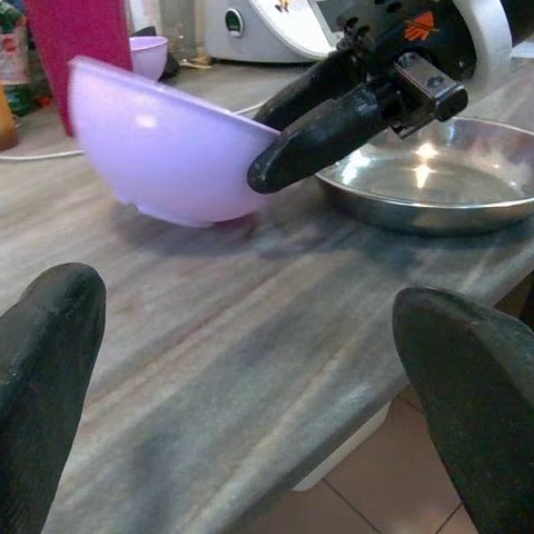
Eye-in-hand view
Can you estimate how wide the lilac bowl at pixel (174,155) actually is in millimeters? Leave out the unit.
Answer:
93
